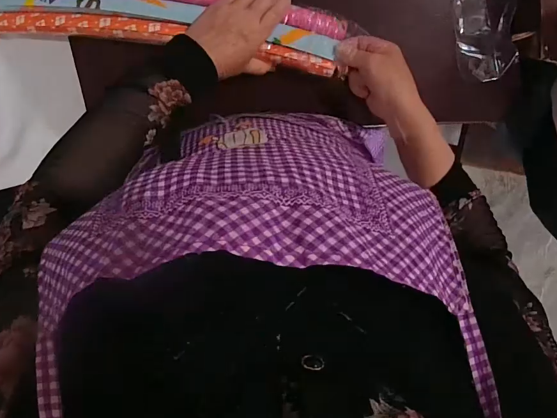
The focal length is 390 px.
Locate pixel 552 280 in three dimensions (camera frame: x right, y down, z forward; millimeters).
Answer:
(1390, 323, 1607)

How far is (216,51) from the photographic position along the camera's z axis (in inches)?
15.08

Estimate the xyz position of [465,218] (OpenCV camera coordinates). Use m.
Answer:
(0.192, 0.007, 0.372)

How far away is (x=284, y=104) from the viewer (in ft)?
7.848

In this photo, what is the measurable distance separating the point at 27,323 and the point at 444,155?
15.80 inches

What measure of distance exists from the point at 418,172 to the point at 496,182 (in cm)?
120.8

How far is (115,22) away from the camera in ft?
1.318

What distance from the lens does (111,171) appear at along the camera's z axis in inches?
11.25

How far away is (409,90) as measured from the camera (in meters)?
0.402

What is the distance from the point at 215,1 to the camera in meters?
0.400

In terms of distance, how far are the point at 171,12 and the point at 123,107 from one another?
0.154 meters

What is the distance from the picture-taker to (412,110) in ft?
1.301

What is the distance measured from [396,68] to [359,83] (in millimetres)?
52

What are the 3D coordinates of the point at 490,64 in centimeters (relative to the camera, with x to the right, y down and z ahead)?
(29.5, -20.8, 46.4)

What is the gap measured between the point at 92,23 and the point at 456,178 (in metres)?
0.459

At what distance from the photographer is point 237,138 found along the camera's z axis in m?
0.379

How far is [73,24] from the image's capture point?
0.397m
